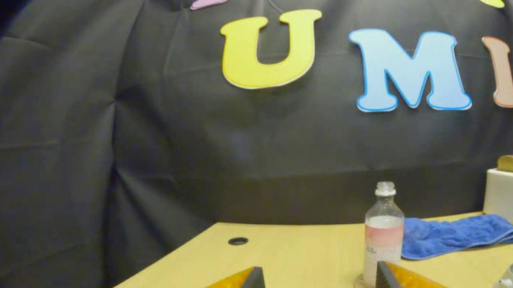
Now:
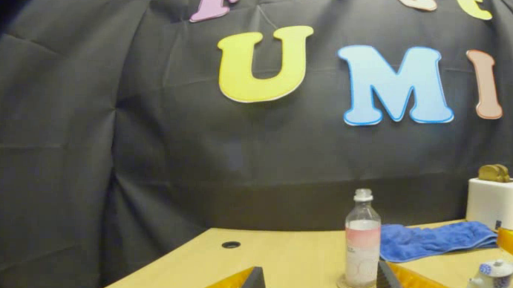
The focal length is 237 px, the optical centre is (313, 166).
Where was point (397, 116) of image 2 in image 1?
[413, 103]
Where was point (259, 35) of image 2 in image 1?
[264, 19]
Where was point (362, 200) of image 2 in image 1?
[384, 194]
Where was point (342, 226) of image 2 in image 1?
[359, 221]
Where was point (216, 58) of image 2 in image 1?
[219, 44]
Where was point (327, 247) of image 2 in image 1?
[339, 242]
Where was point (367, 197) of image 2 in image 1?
[390, 191]
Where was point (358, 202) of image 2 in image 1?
[379, 196]
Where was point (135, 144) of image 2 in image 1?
[136, 136]
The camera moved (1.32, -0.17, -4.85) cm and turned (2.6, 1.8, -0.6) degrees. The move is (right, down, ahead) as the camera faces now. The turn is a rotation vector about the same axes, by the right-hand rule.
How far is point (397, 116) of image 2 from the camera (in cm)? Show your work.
In image 1: (413, 103)
Lens distortion: too large to triangulate
Depth: about 73.3 cm
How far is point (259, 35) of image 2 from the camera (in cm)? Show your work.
In image 1: (264, 19)
Lens distortion: too large to triangulate
Depth: about 73.6 cm
